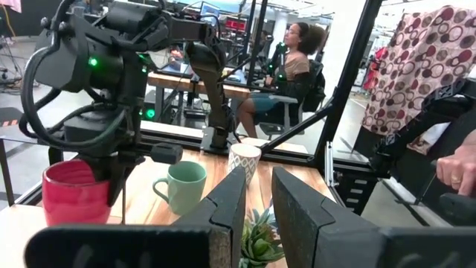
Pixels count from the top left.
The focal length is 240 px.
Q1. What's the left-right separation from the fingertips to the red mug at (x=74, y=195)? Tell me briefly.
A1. My estimate is 22.0 centimeters to the left.

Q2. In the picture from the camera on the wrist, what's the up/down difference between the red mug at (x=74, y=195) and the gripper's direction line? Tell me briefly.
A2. Just 11.9 centimeters down.

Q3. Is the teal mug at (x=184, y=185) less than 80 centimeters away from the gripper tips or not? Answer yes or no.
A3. yes

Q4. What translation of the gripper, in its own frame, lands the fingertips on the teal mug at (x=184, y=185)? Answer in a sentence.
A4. The gripper should go 12.6 centimeters to the left, 21.4 centimeters down and 34.2 centimeters forward.

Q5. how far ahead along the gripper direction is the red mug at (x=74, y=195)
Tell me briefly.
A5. 16.2 centimeters forward.

